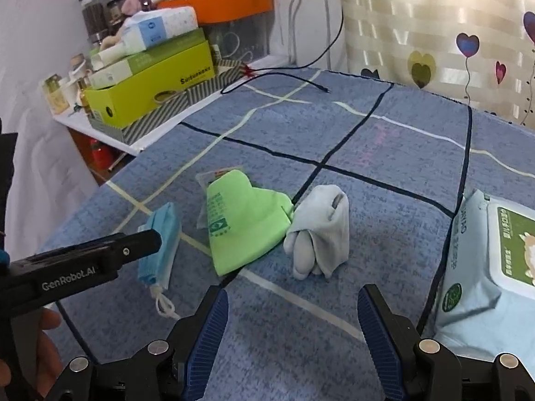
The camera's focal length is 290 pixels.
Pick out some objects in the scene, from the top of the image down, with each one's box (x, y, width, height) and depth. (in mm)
1. blue wet wipes pack: [137, 18, 30, 29], 407 mm
2. yellow green cardboard box: [84, 41, 131, 88], 436 mm
3. light green cloth: [206, 169, 87, 107], 269 mm

